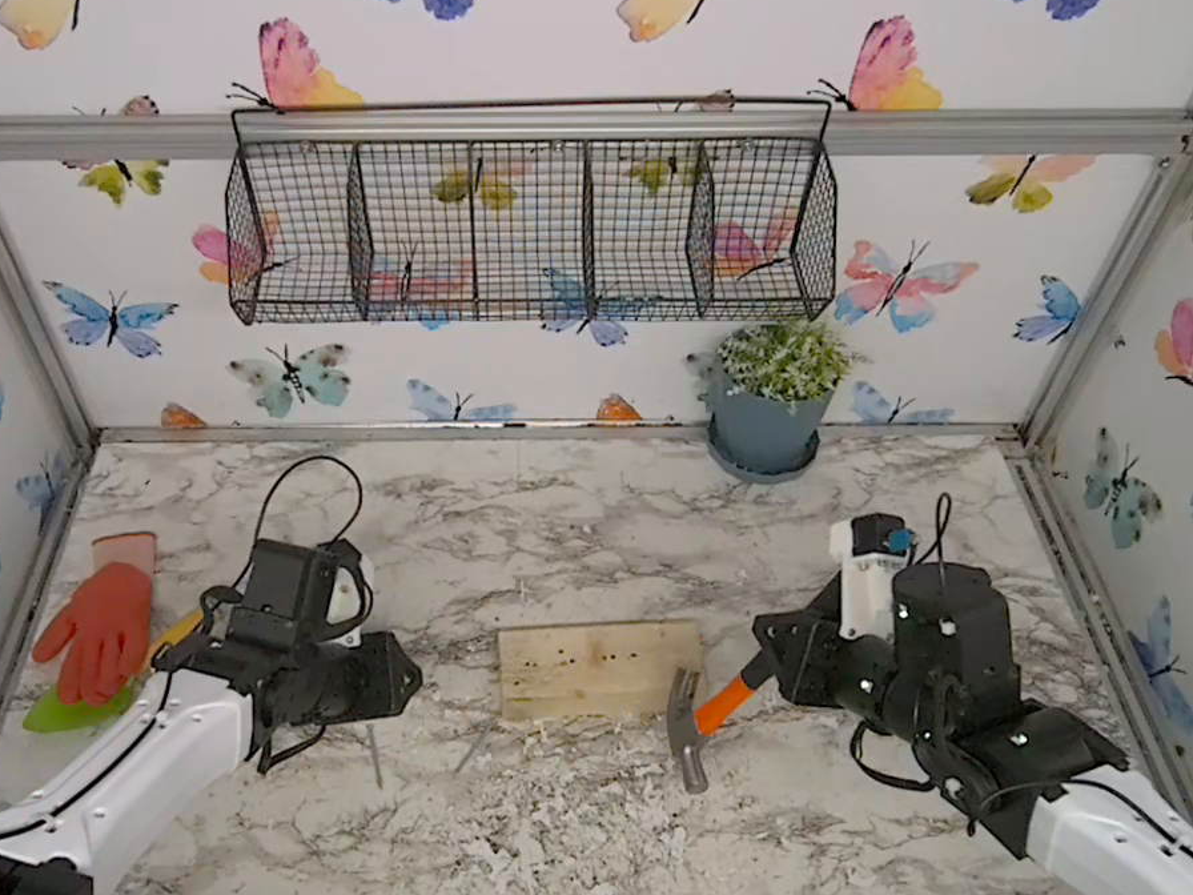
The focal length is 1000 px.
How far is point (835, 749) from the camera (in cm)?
97.0
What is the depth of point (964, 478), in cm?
119.2
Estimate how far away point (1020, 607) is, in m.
1.073
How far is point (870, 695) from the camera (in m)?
0.691
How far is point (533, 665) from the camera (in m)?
0.984
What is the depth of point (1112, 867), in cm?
52.2
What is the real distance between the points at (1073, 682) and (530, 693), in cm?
55.3
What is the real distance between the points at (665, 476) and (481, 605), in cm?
28.6
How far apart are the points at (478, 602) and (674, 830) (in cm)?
31.1
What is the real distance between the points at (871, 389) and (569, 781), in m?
0.640
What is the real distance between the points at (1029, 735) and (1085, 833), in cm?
6.8
